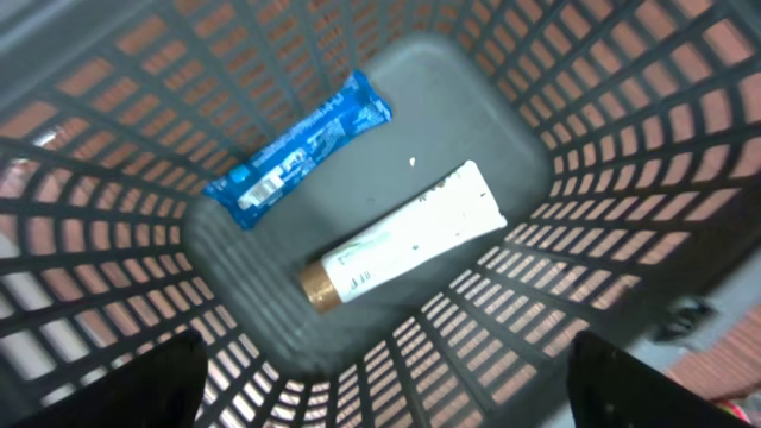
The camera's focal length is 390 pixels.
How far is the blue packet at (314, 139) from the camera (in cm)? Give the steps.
Physical span ≈ 18.9 cm
Edges: (227, 208), (376, 92)
Span in the image = √((376 - 227)² + (208 - 92)²) = 189 px
Distance = focal length × physical span / span in the image = 390 × 18.9 / 189 = 39.0 cm
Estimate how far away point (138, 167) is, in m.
0.29
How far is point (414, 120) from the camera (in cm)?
41.3
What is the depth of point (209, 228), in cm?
39.7
